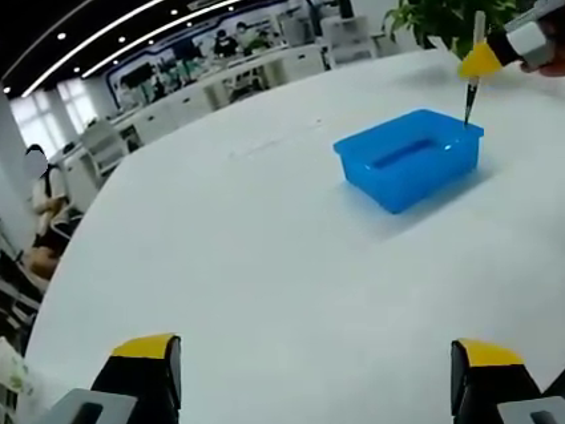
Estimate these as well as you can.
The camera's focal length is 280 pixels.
Prompt: Let me know the depth of the spot at pixel 451,31.
(A) 489mm
(B) 935mm
Response: A

Prompt: How far does the spot at pixel 527,267 lie from the point of view of this shot?
(A) 94mm
(B) 175mm
Response: B

Prompt: From the camera, how far is the spot at pixel 410,350?
(A) 266mm
(B) 174mm
(C) 114mm
(D) 406mm
Response: B

Prompt: How far from the spot at pixel 527,267 is the spot at pixel 307,63?
(A) 2699mm
(B) 1709mm
Response: A

Prompt: Along the viewing direction, how far away is the spot at pixel 307,63?
(A) 4067mm
(B) 6811mm
(C) 2429mm
(D) 1450mm
Response: C

